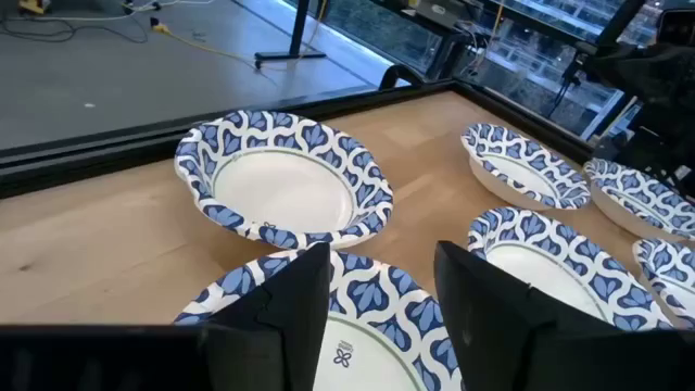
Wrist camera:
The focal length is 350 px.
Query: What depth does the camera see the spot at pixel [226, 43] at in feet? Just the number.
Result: 9.0
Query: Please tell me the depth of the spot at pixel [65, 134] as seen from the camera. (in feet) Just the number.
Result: 5.0
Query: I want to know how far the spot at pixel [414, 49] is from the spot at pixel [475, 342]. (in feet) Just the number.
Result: 11.5
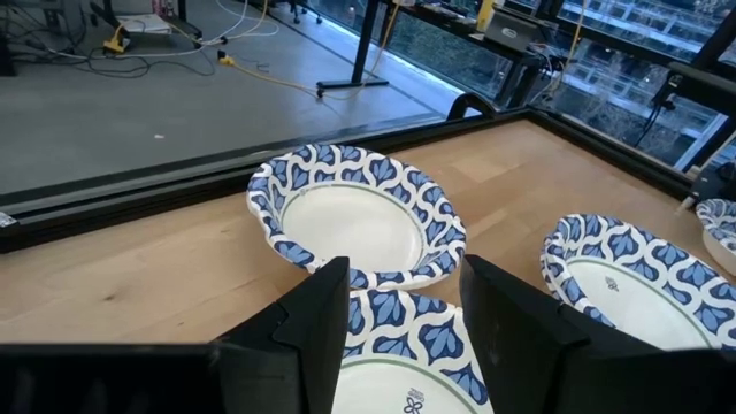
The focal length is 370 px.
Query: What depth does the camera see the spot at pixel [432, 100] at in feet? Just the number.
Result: 10.5
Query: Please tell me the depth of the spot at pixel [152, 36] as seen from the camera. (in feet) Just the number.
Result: 9.4
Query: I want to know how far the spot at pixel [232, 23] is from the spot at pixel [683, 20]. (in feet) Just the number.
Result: 11.9
